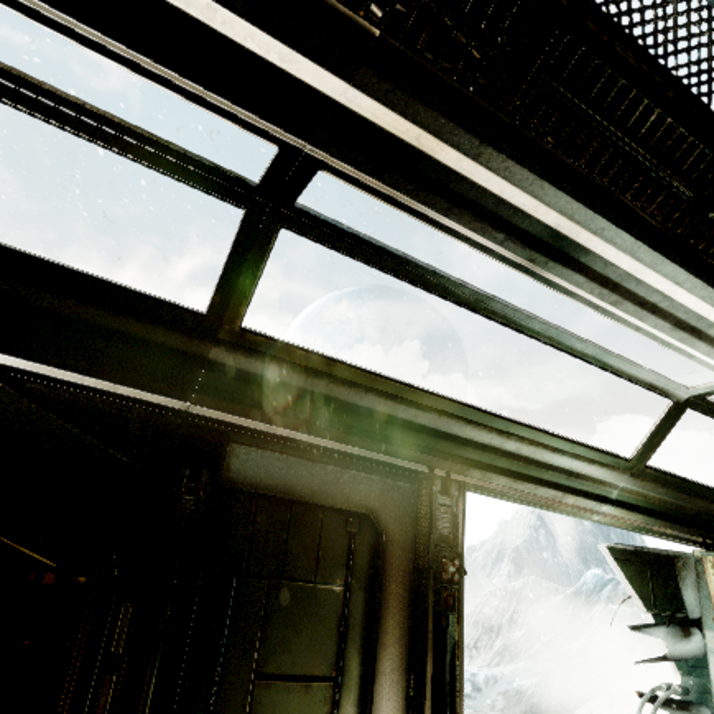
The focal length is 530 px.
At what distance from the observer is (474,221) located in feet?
8.64

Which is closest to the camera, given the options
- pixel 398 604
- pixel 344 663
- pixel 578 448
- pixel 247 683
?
pixel 247 683

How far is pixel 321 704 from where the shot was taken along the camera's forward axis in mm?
2868

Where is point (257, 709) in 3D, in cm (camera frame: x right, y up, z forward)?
(-53, -188, 269)

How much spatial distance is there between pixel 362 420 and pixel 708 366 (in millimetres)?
2482

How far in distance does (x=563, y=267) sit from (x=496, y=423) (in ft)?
4.19

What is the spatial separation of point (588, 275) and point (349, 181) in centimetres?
143

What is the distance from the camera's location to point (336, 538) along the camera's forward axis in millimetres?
3254

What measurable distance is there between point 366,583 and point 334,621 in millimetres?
306

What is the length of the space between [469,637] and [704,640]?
947 inches

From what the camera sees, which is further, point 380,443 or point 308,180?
point 380,443

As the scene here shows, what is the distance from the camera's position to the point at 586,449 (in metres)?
4.12

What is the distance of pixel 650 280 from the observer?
292 cm

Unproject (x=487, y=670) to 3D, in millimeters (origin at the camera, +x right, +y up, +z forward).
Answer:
(4749, -11462, 18599)

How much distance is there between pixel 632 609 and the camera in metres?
19.1

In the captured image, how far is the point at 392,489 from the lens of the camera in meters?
3.56

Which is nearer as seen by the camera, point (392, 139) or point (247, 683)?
point (392, 139)

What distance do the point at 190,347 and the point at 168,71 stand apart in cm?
131

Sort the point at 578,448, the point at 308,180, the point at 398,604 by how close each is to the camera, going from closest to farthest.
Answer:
the point at 308,180, the point at 398,604, the point at 578,448

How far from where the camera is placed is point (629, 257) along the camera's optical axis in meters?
2.76

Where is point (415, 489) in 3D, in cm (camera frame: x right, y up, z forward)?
(41, -94, 366)

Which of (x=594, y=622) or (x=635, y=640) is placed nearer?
(x=635, y=640)

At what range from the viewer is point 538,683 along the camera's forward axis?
16.8 metres
